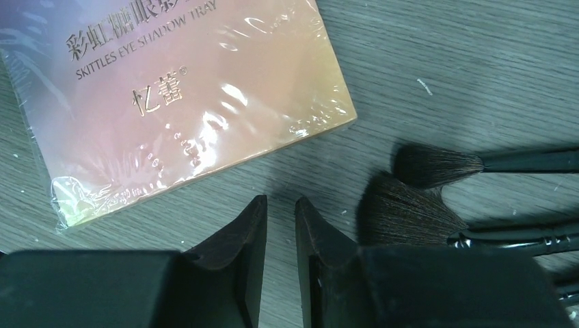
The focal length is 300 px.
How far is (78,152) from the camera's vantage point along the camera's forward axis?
16.1 centimetres

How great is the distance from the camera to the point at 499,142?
134 millimetres

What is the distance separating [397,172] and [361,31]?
68mm

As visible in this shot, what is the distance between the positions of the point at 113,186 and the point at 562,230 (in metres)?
0.213

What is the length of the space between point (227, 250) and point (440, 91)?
0.386ft

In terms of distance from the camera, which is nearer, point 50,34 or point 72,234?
point 50,34

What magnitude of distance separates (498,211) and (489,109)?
46 mm

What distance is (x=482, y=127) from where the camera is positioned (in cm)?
13.4

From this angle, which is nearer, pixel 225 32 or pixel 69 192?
pixel 225 32

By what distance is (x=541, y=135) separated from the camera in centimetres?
13.0

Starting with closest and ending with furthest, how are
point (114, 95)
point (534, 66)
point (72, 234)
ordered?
point (534, 66)
point (114, 95)
point (72, 234)

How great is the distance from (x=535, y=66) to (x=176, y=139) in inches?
6.63

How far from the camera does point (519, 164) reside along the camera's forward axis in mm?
124

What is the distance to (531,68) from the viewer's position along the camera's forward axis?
0.129m

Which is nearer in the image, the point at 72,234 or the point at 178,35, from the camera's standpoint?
the point at 178,35

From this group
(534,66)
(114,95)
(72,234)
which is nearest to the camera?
(534,66)

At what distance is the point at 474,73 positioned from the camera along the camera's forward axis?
0.436 feet

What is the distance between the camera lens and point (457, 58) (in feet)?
0.438

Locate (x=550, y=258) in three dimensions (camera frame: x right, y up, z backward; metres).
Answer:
(0.116, -0.042, -0.131)

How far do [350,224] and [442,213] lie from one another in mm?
42

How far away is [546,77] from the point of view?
128 millimetres

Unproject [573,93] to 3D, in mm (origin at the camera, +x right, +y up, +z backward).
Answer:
(121, 30, -127)

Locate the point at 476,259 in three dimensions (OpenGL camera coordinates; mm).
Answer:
(22, -11, -34)
